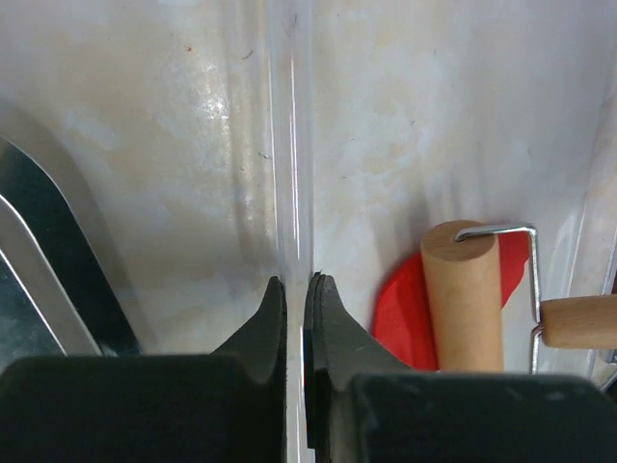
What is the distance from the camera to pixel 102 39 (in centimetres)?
10.6

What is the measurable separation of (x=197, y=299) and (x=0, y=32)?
0.091 m

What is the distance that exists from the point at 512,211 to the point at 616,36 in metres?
0.120

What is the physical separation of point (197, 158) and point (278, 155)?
0.029 metres

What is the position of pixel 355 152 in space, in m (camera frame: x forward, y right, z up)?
(0.161, 0.018, 0.030)

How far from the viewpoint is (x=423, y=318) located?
0.659 ft

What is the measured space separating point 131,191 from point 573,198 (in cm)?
26.7

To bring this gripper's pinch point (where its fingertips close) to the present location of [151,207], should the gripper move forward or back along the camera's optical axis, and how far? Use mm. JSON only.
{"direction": "back", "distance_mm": 24}

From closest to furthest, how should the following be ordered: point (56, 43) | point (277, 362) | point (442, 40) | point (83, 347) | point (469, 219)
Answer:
point (277, 362) → point (56, 43) → point (83, 347) → point (442, 40) → point (469, 219)

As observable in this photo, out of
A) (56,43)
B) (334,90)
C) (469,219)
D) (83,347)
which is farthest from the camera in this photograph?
(469,219)

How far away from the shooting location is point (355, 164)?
16.3cm

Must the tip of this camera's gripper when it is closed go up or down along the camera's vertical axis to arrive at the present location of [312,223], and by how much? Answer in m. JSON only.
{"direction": "up", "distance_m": 0.022}

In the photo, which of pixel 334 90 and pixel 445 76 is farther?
pixel 445 76

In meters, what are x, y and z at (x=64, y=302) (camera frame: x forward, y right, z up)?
(0.116, -0.069, -0.020)

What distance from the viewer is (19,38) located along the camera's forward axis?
9.7cm

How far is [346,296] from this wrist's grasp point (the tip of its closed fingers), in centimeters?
3.8

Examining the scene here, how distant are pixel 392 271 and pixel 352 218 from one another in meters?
0.039

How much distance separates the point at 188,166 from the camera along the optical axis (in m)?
0.128

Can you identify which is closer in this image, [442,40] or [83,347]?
[83,347]

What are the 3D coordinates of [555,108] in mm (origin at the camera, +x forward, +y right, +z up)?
(227, 135, 67)

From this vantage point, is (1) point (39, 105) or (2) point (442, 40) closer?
(1) point (39, 105)

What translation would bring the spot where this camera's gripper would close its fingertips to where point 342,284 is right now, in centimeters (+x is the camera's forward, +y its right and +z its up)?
(2.9, 1.6, -0.3)

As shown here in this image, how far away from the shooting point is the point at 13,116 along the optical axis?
3.96 inches

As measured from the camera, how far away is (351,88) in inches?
5.97

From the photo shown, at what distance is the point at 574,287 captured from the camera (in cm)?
30.9

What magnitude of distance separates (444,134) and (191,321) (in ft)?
0.433

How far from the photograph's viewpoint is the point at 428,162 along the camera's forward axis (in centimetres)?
18.4
